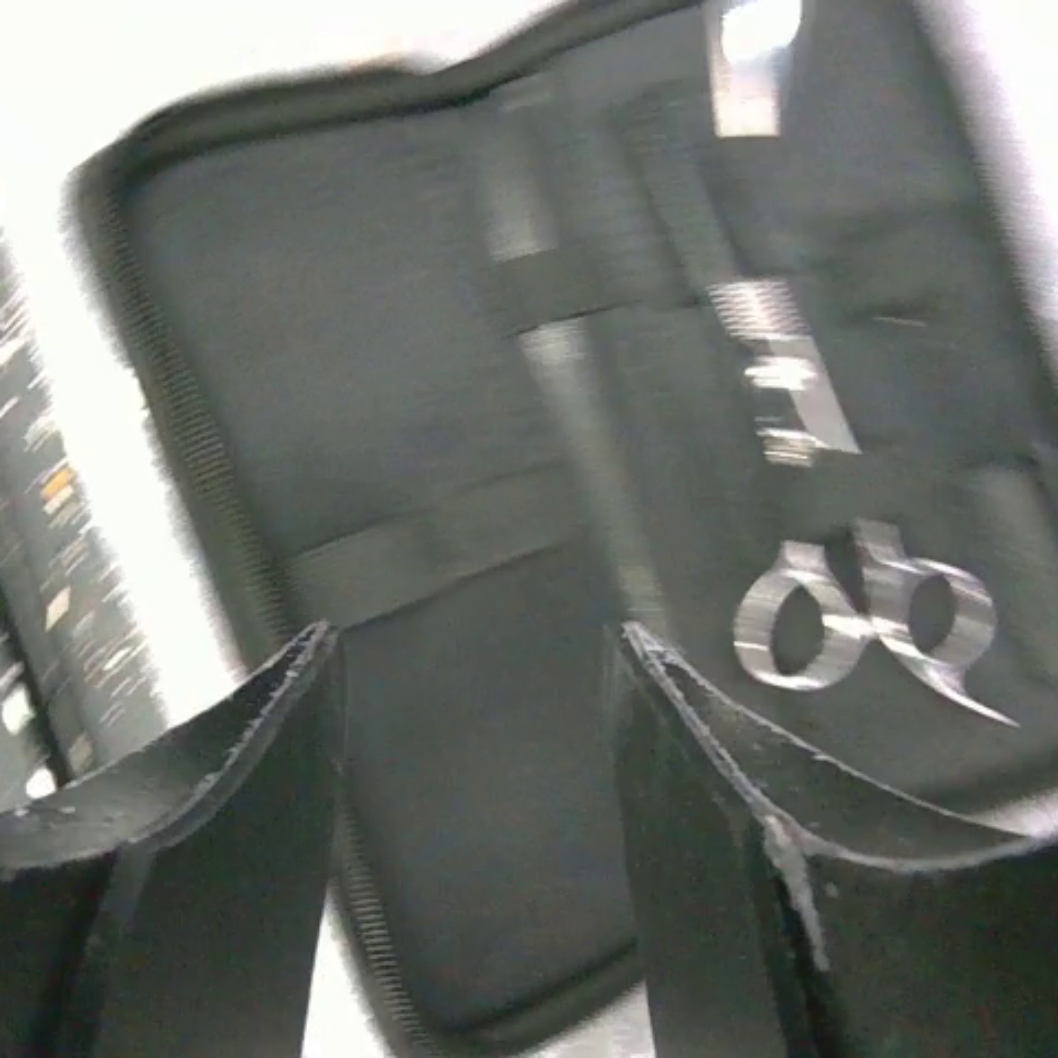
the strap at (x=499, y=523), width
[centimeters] About 1.9 cm across.
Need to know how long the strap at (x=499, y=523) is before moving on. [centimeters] I'd guess 7.0 cm.
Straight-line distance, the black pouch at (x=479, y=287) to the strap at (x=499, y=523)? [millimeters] Best guess: 59 mm.
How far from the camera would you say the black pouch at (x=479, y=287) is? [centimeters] Approximately 23.7 cm.
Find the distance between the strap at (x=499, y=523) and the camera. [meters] Around 0.230 m.
